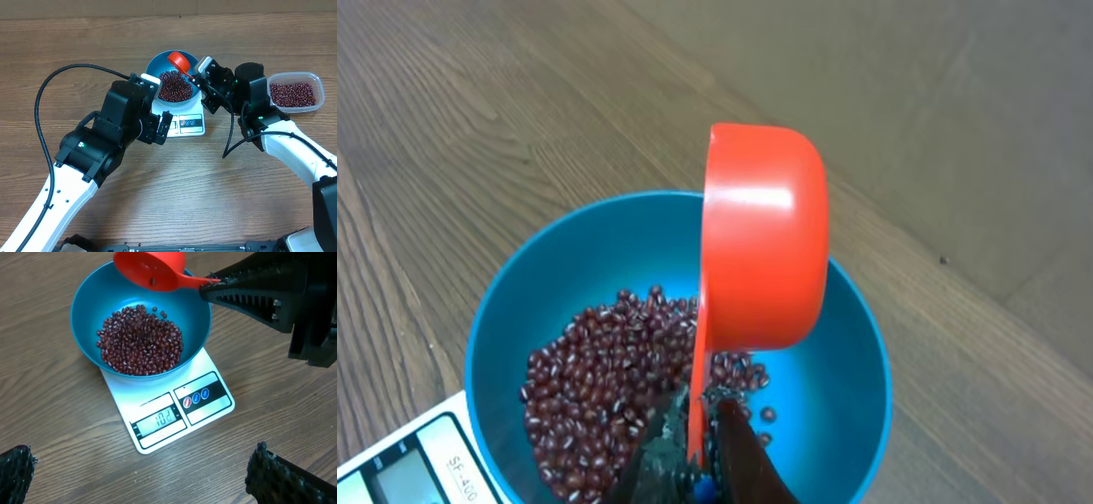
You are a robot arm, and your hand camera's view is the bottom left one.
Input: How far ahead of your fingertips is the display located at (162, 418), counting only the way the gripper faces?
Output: 187 mm
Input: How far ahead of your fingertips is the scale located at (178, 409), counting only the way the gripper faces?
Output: 195 mm
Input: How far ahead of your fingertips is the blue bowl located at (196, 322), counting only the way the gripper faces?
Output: 236 mm
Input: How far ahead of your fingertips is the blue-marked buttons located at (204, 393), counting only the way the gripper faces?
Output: 211 mm
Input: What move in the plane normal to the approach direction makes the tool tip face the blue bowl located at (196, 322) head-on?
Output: right 70 mm, up 6 mm
